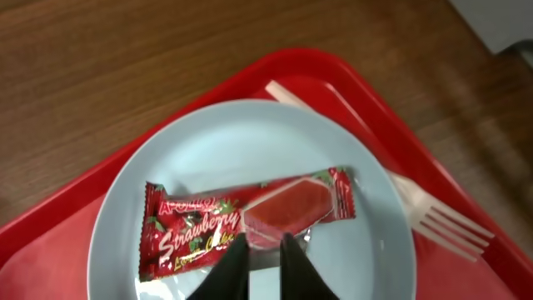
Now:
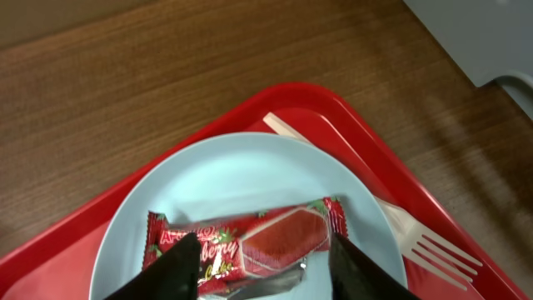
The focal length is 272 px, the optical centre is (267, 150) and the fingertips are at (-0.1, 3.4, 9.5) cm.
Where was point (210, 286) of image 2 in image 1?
[211, 257]
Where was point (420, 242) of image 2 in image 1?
[429, 215]
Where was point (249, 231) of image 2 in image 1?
[251, 201]
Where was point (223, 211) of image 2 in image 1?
[224, 182]
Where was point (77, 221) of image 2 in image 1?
[72, 193]
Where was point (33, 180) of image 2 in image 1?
[27, 152]
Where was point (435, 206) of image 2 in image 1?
[446, 177]
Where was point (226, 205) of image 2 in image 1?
[227, 176]
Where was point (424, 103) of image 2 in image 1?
[436, 71]
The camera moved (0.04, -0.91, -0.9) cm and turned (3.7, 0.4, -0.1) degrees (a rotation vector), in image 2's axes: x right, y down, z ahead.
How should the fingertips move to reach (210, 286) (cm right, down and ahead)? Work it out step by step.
In image 1: (211, 257)
Lens distortion: small
Corrected for the turn = (211, 257) rotated by (-3.7, -0.4, 0.1) degrees = (207, 278)
Disparity in y = 278 - 286 = -8 px, too small to triangulate
Depth by eye ≈ 16.3 cm
Right of the camera = (x - centre x) · depth / focal length = (210 - 267) · 16.3 / 272 = -3.4 cm
Down from the camera = (y - centre y) · depth / focal length = (286 - 150) · 16.3 / 272 = 8.2 cm
Offset = (right, down, depth) - fingertips = (-3.4, 8.2, 16.3) - (-0.1, 3.4, 9.5) = (-3.3, 4.8, 6.8) cm
Between the fingers? no
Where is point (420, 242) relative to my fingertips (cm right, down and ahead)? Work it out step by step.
In image 1: (429, 215)
Lens distortion: small
Corrected for the turn = (429, 215) rotated by (-3.7, -0.4, 0.1) degrees = (429, 234)
Disparity in x = 429 - 420 = 9 px, too small to triangulate
Depth by eye ≈ 18.0 cm
Right of the camera ≈ 10.3 cm
Down from the camera ≈ 6.2 cm
Offset = (right, down, depth) - fingertips = (10.3, 6.2, 18.0) - (-0.1, 3.4, 9.5) = (10.4, 2.8, 8.5) cm
Between the fingers? no
